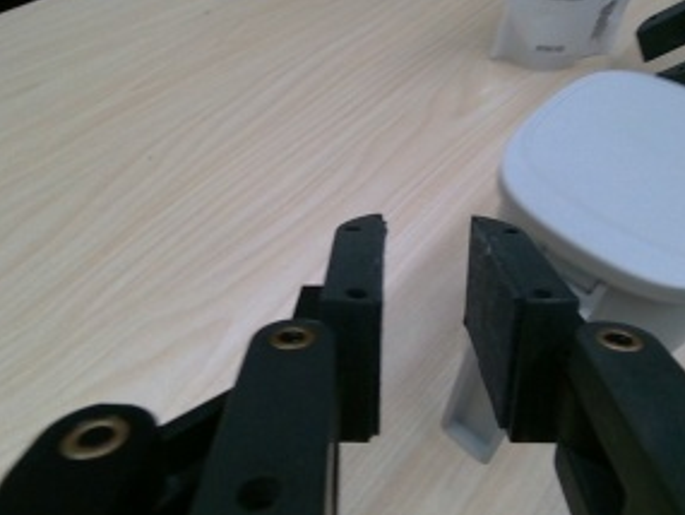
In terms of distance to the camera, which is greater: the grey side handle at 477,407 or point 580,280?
grey side handle at 477,407
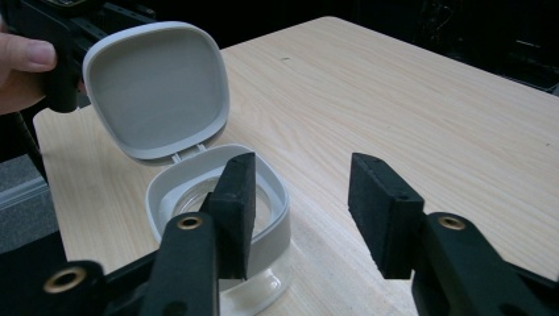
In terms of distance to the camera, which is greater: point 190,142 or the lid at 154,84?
point 190,142
